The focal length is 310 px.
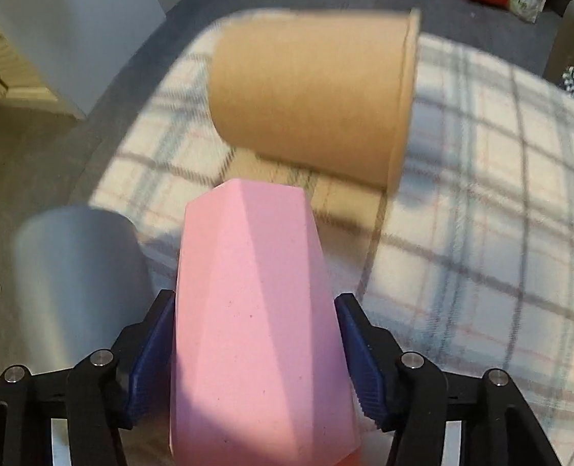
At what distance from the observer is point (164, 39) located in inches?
40.67

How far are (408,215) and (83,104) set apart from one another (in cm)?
118.7

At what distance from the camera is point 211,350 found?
0.276 ft

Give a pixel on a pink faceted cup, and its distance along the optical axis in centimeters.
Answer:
(252, 332), 8.6 centimeters

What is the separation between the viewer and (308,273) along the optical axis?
3.90 inches

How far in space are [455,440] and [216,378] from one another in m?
0.132

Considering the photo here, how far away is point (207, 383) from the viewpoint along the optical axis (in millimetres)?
81

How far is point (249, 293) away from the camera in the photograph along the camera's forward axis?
9.0cm

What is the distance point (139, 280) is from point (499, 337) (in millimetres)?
181

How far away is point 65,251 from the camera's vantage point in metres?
0.104

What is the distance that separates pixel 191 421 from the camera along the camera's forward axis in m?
0.078

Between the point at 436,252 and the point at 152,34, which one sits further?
the point at 152,34

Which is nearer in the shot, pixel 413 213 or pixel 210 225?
pixel 210 225

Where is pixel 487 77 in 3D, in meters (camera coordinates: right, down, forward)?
(0.155, -0.112, 0.180)

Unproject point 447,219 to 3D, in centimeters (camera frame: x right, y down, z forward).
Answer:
(8.7, -0.6, 15.5)

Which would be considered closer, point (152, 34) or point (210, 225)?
point (210, 225)

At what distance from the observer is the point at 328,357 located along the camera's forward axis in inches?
3.59

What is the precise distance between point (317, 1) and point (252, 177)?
121.6 centimetres

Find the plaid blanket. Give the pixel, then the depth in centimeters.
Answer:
(486, 230), 15.0 centimeters
